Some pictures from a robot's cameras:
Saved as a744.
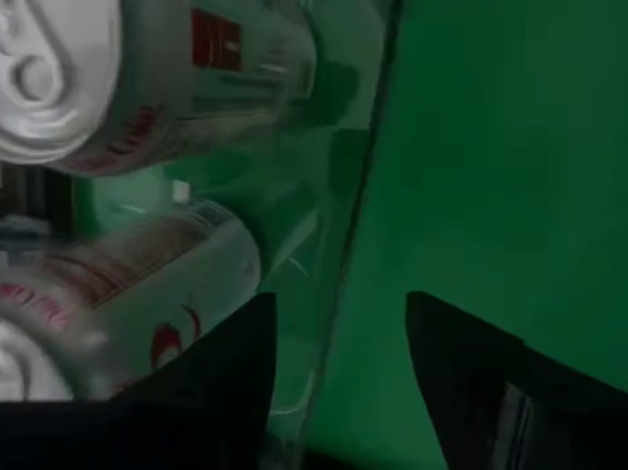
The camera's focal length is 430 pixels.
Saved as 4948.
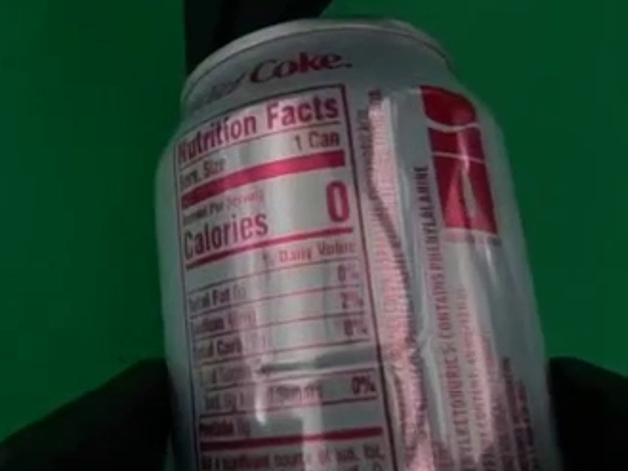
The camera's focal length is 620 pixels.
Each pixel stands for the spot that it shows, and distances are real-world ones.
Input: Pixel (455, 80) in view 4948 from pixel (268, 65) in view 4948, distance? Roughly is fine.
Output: 3 centimetres
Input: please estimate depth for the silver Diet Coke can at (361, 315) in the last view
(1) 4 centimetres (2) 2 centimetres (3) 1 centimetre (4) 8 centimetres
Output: (4) 8 centimetres
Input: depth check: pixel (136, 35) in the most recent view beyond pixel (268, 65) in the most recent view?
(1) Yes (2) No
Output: (1) Yes
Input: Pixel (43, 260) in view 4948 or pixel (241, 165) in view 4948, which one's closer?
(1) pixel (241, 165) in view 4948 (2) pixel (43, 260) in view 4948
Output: (1) pixel (241, 165) in view 4948
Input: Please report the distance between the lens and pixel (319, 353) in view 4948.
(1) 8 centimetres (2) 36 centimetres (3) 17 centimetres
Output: (1) 8 centimetres
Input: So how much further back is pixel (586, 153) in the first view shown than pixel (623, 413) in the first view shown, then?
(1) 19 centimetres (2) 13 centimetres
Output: (2) 13 centimetres
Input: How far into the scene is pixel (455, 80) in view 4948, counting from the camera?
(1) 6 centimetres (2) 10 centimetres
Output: (2) 10 centimetres
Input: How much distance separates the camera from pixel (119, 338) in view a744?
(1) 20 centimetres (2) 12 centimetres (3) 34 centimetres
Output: (2) 12 centimetres
